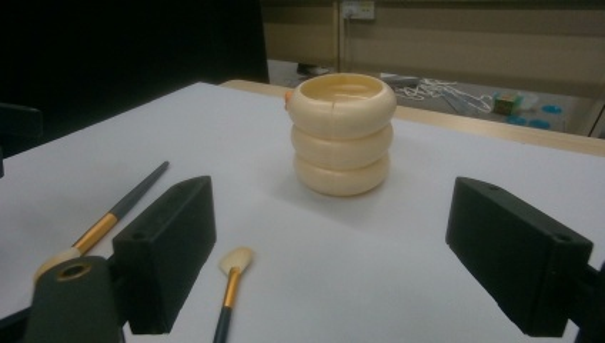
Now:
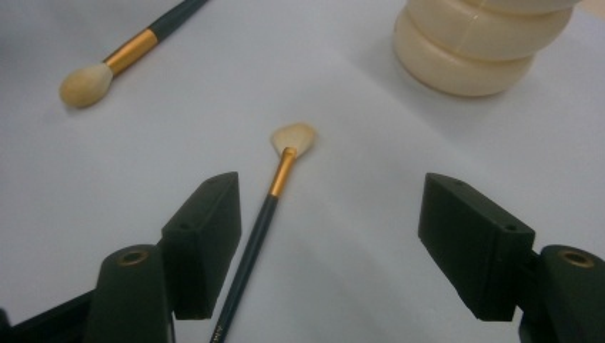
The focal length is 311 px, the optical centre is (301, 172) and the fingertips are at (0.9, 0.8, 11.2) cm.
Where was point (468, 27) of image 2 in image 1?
[332, 152]
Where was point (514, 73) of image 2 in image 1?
[378, 171]
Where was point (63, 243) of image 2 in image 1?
out of view
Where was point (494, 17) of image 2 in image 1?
[344, 143]
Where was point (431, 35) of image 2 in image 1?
[315, 162]
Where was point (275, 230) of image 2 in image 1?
[233, 336]
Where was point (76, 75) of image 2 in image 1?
[49, 261]
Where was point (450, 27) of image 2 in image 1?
[322, 155]
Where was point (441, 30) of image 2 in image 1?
[319, 158]
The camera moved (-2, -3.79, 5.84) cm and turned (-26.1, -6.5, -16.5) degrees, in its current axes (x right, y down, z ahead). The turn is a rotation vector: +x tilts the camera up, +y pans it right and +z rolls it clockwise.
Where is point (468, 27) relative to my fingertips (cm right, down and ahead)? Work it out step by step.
In image 1: (332, 152)
Lens distortion: small
With the camera's turn undone = (332, 152) rotated by (26.1, 6.5, 16.5) degrees = (403, 12)
Disparity in x = 403 - 468 = -65 px
Pixels from centre = 403 - 301 = 102 px
Depth = (focal length * move right - pixels from centre * move ahead) / disparity = (311 * (-2) - 102 * 5.84) / (-65) = (-622 - 595.68) / (-65) = -1217.68 / (-65) = 18.7 cm
Right of the camera ~ 10.2 cm
Down from the camera ~ -8.8 cm
Offset = (right, down, depth) - fingertips = (10.2, -8.8, 18.7) - (0.9, 0.8, 11.2) = (9.3, -9.6, 7.5) cm
Between the fingers? no
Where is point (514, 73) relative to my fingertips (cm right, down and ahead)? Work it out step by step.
In image 1: (378, 171)
Lens distortion: small
With the camera's turn undone = (378, 171) rotated by (26.1, 6.5, 16.5) degrees = (445, 50)
Disparity in x = 445 - 514 = -69 px
Pixels from centre = 445 - 301 = 144 px
Depth = (focal length * move right - pixels from centre * move ahead) / disparity = (311 * (-2) - 144 * 5.84) / (-69) = (-622 - 840.96) / (-69) = -1462.96 / (-69) = 21.2 cm
Right of the camera ~ 14.7 cm
Down from the camera ~ -6.8 cm
Offset = (right, down, depth) - fingertips = (14.7, -6.8, 21.2) - (0.9, 0.8, 11.2) = (13.8, -7.6, 10.0) cm
Between the fingers? no
